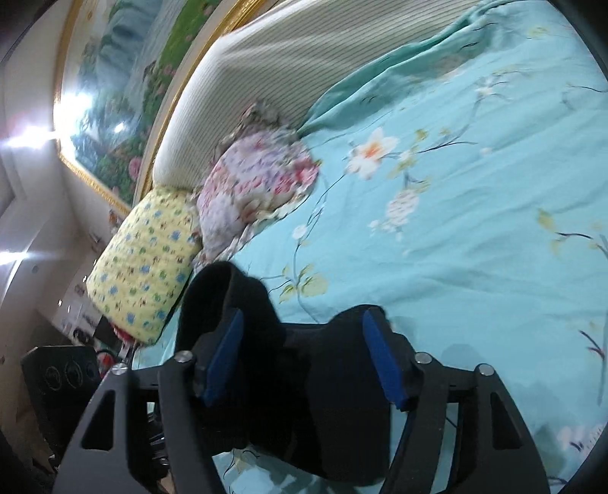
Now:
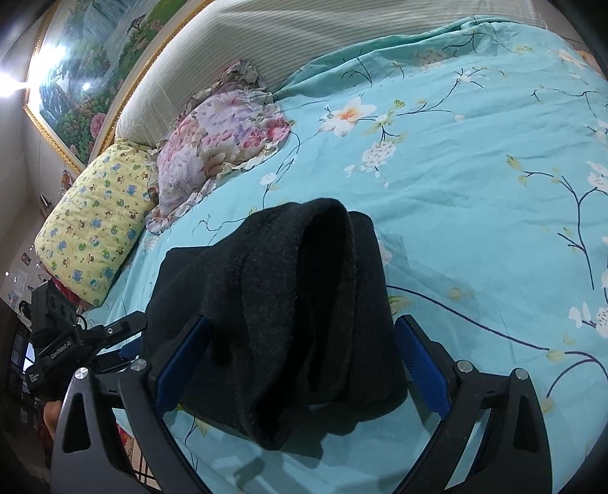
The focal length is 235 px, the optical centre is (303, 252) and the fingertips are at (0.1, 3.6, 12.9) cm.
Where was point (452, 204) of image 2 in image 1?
[475, 287]
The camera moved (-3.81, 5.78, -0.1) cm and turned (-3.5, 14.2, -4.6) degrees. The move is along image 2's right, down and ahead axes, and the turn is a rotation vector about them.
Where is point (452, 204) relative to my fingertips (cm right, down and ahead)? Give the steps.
Same point in image 1: (475, 287)
Lens distortion: too large to triangulate
Estimated depth ≈ 15.0 cm
Right of the camera ≈ 11.3 cm
Down from the camera ≈ -3.6 cm
Offset = (right, down, depth) − fingertips = (11.3, -3.6, 15.0) − (0.1, 3.6, 12.9) = (11.2, -7.2, 2.1) cm
If I closed now, would that point be between the fingertips? no
